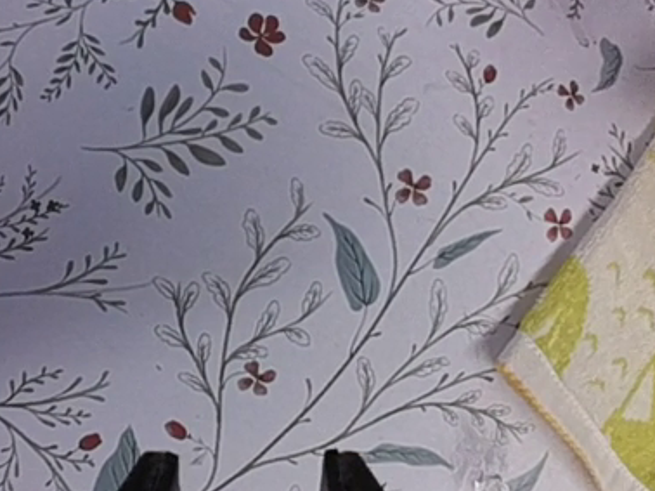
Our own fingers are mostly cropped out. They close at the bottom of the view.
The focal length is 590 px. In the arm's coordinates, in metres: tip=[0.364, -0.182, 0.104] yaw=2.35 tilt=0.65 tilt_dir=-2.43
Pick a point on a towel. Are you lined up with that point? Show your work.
Towel: at (645, 342)
Spot straight below the gripper: (238, 390)
Error right in the picture ≈ 0.164 m
Error up in the picture ≈ 0.005 m
Picture right, in the arm's axes = (cos(yaw), sin(yaw)) = (cos(2.35), sin(2.35)) = (-0.703, 0.711)
Picture up, in the arm's axes = (-sin(yaw), cos(yaw)) = (-0.711, -0.703)
Move = error right × picture right + error up × picture up = 0.164 × (-0.703, 0.711) + 0.005 × (-0.711, -0.703) = (-0.119, 0.113) m
Target = tip + move = (0.364, -0.182) + (-0.119, 0.113) = (0.245, -0.069) m
Distance to move = √((-0.119)² + 0.113²) = 0.164 m
Lined up (within 0.02 m)? 0.164 ≥ 0.02, so no
